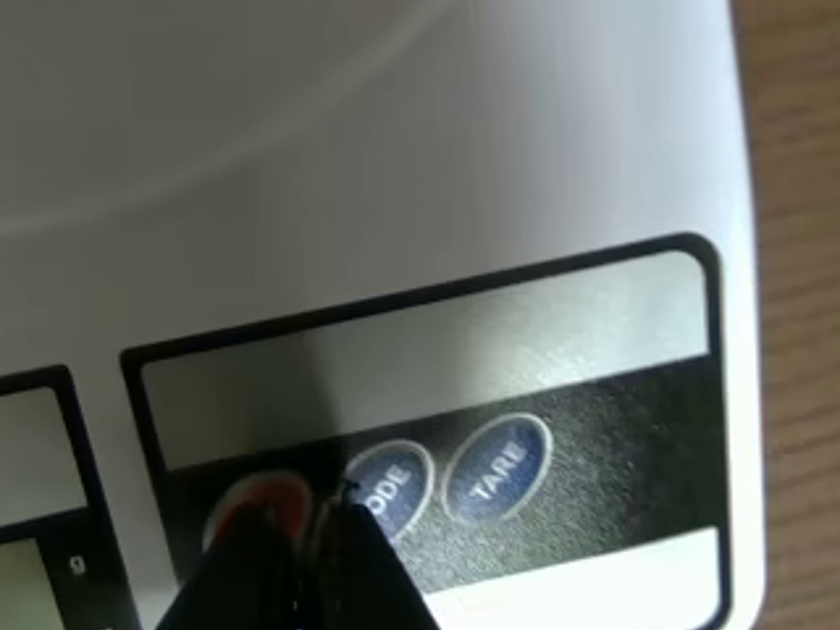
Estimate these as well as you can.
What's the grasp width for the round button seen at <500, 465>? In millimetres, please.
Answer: Approx. 15 mm
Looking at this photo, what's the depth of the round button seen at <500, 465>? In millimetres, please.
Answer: Approx. 101 mm
